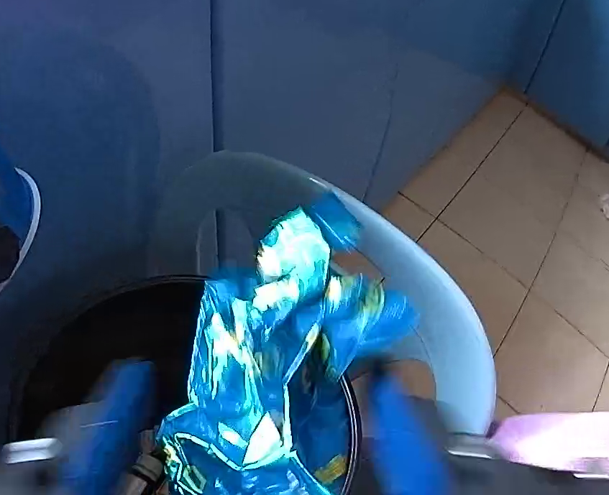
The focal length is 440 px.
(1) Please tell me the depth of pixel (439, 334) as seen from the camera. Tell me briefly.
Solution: Roughly 26 centimetres from the viewpoint.
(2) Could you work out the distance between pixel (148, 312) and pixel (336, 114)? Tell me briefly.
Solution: approx 34 centimetres
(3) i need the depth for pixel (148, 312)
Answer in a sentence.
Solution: The camera is 32 centimetres from pixel (148, 312).
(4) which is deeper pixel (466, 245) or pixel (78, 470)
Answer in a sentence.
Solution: I think pixel (466, 245).
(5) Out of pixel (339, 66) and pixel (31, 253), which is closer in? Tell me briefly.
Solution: Closer: pixel (31, 253)
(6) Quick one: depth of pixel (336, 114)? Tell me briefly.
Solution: 53 centimetres, roughly.
